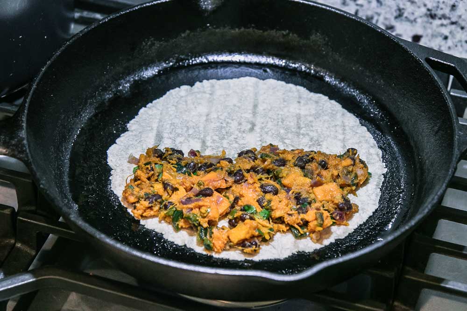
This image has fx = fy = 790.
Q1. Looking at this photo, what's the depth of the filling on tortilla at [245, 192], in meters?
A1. 0.542 m

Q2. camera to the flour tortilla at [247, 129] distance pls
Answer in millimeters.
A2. 606 mm

